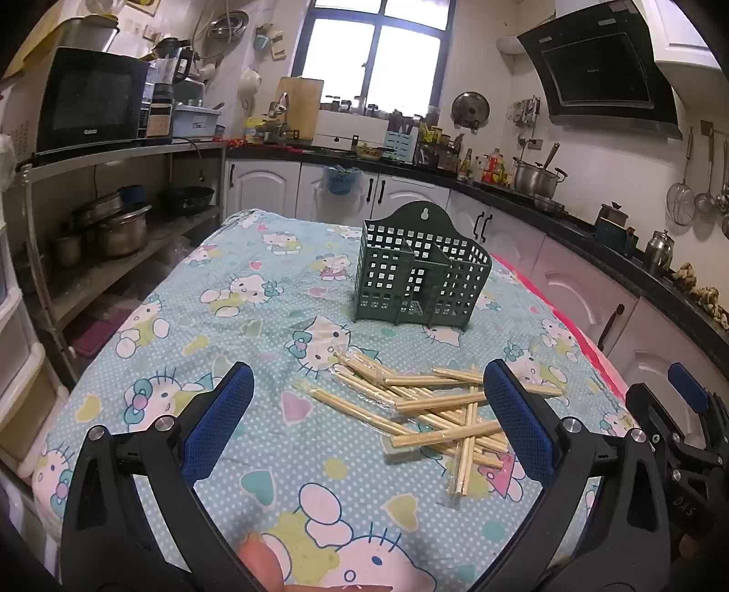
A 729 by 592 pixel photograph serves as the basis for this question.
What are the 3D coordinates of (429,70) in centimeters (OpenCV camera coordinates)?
(51.1, -170.4, 163.8)

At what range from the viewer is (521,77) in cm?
142.7

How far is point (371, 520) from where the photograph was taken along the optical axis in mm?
151

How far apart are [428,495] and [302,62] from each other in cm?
236.7

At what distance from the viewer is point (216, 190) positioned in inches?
51.87

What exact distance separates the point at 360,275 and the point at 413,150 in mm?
1790

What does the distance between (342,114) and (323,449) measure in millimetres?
2040

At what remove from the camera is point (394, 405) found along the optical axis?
0.243m

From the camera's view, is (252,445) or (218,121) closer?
(252,445)

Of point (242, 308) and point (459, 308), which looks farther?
point (459, 308)

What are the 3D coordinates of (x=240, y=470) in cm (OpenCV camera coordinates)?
(-9.4, 13.7, 16.6)

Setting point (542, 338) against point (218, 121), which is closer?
point (542, 338)

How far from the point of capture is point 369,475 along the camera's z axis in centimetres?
18.7

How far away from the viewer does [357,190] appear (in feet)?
4.680

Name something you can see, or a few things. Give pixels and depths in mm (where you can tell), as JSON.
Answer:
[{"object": "empty dark green utensil caddy", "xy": [419, 273], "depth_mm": 383}, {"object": "cartoon-print tablecloth", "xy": [255, 318], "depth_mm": 340}, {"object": "metal shelf", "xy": [113, 155]}]

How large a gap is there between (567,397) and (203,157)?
1.712 metres

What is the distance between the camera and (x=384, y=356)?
1.065 ft

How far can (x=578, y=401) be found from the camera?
28.0 centimetres
